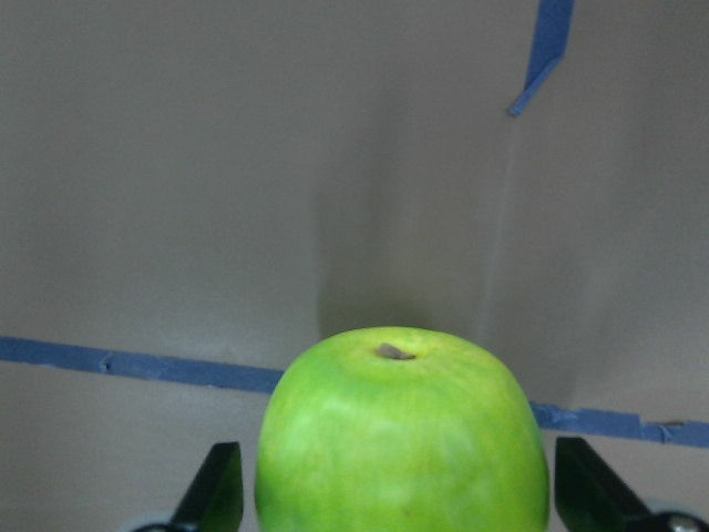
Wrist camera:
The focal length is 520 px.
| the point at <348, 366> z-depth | 13.3 centimeters |
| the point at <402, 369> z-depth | 13.0 centimeters |
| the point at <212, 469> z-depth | 12.8 centimeters |
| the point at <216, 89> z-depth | 16.2 centimeters |
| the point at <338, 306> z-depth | 17.6 centimeters |
